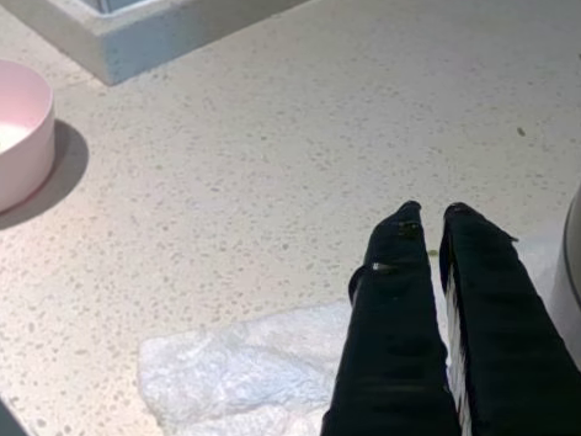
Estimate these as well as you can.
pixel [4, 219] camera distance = 473 mm
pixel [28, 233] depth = 463 mm
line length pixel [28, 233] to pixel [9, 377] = 102 mm
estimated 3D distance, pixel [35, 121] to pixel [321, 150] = 177 mm
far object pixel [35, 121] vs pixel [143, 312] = Pixel [35, 121]
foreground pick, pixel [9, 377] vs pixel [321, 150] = Pixel [9, 377]
